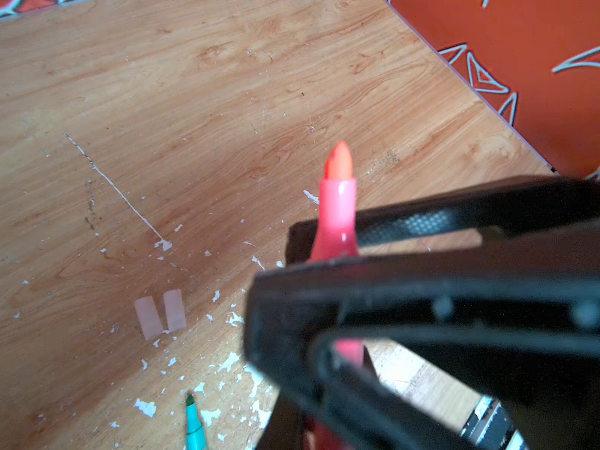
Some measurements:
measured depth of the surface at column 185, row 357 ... 0.26 meters
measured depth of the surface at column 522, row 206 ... 0.06 meters
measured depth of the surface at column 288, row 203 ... 0.32 meters
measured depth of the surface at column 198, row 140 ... 0.34 meters
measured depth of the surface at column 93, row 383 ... 0.25 meters
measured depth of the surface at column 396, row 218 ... 0.07 meters
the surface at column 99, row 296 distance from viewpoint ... 0.27 meters
